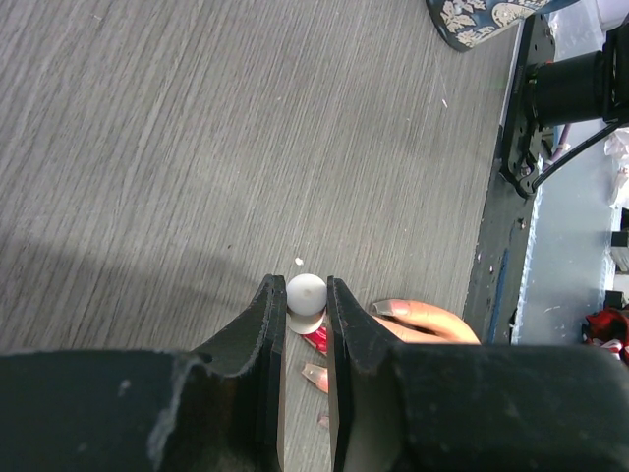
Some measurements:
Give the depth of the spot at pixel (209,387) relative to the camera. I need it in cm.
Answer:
Somewhere near 4.0cm.
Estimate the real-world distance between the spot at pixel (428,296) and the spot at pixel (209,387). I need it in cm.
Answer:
Estimated: 26.8cm.
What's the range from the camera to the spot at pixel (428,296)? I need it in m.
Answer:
I'd say 0.289m.
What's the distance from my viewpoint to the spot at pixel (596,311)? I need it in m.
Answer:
0.645m from the camera.
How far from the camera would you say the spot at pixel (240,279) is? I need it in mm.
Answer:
Somewhere near 178mm.
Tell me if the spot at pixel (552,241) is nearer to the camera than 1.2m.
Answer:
yes
